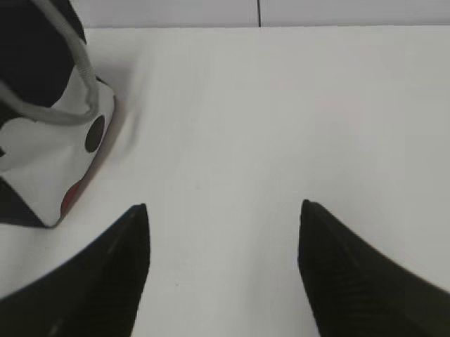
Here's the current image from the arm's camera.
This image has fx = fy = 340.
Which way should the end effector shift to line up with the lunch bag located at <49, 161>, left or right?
left

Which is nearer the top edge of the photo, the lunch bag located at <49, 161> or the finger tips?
the lunch bag located at <49, 161>

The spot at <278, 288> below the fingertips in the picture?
yes

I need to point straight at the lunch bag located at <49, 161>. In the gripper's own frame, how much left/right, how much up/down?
left 0.18 meters, down 0.09 meters

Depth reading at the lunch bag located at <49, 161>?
0.37 meters

